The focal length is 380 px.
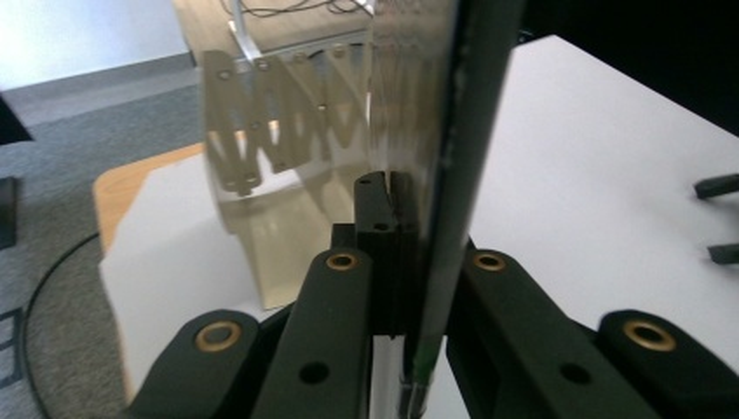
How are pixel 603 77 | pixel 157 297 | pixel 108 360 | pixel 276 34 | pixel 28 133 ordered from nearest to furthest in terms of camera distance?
1. pixel 157 297
2. pixel 603 77
3. pixel 108 360
4. pixel 28 133
5. pixel 276 34

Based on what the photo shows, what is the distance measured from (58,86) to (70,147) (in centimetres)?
30.5

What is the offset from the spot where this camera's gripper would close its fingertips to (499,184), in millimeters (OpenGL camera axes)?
(145, 33, -340)

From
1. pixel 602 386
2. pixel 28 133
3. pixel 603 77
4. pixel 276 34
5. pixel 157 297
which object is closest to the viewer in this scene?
pixel 602 386

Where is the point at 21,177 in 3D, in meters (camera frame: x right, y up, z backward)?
(-1.201, 0.113, -1.296)

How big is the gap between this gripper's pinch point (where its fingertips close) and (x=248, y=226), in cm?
31.1

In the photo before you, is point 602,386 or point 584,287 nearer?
point 602,386

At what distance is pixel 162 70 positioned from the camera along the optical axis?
5.362ft

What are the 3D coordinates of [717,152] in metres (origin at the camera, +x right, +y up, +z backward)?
(0.469, 0.077, -0.506)

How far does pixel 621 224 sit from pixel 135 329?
19.81 inches

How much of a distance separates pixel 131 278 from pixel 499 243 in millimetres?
365

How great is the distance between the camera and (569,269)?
380 millimetres

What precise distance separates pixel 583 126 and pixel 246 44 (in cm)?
171.2

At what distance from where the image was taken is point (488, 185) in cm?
45.0

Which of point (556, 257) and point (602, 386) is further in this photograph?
point (556, 257)

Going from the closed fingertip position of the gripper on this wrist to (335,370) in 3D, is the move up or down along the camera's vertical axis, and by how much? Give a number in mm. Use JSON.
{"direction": "down", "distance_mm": 20}

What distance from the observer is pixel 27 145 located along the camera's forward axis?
1.387m

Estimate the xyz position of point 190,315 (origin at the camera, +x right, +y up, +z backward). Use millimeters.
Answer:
(-160, -94, -337)

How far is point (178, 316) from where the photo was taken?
1.097ft

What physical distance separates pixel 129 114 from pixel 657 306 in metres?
1.770

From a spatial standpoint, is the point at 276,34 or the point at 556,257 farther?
the point at 276,34

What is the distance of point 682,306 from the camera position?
0.363 meters

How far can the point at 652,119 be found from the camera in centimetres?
54.4

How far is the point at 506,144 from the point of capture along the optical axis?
1.631 ft

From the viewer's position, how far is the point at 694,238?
416mm

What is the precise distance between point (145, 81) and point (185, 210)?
5.008ft

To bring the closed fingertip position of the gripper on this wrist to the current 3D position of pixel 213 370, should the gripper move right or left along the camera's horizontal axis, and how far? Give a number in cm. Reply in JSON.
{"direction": "left", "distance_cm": 3.2}
